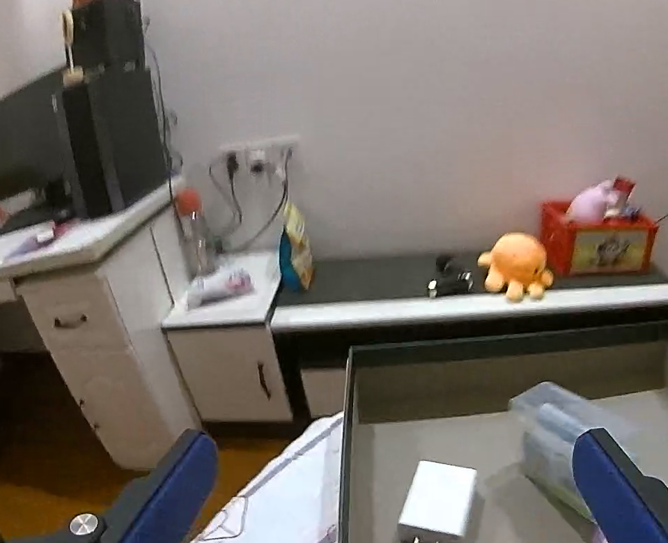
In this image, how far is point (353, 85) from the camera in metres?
1.135

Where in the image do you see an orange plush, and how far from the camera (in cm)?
(517, 263), 101.0 cm

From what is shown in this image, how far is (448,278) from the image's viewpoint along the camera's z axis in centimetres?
108.3

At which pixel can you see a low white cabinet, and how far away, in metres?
(471, 302), 1.026 metres

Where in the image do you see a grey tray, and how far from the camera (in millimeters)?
(347, 477), 224 millimeters

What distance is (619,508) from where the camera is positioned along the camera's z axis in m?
0.066

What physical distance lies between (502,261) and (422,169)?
0.372 metres

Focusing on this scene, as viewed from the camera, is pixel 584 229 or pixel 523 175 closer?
pixel 584 229

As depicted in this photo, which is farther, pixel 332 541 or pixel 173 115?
pixel 173 115

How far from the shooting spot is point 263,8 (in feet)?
3.453

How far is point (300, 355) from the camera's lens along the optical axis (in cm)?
112.2

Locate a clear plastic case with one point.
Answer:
[554, 436]

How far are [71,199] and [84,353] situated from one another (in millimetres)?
530

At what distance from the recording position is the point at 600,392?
0.979ft

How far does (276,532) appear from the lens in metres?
0.239

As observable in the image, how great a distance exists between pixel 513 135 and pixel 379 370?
1.077 metres

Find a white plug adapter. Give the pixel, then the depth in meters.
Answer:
(439,501), 0.220 meters

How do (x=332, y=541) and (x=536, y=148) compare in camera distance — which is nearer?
(x=332, y=541)

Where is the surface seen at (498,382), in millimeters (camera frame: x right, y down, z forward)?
(127, 86, 309)

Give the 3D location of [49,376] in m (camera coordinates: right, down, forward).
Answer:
(-1.342, 0.443, 1.636)

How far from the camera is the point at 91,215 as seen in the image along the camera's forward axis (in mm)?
990

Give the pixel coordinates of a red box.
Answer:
(600, 240)

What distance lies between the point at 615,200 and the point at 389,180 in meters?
0.690
